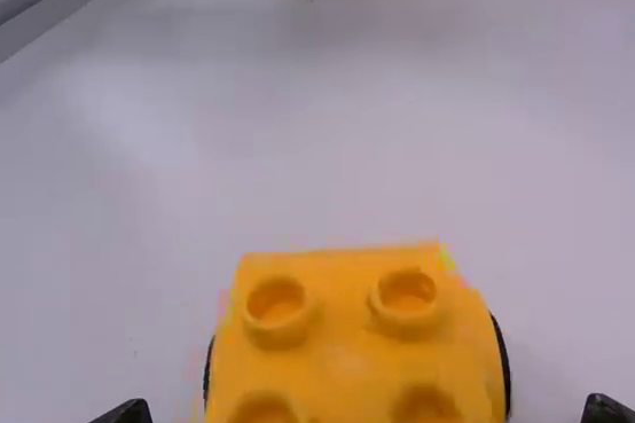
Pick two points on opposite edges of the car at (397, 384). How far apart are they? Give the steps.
Real size ~ 5.2 cm
Opposite edges: (210, 384), (503, 384)
Size in the image = 503 - 210 = 293 px
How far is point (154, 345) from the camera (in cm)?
12.5
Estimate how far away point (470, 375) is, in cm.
7.1
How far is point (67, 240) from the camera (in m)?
0.158
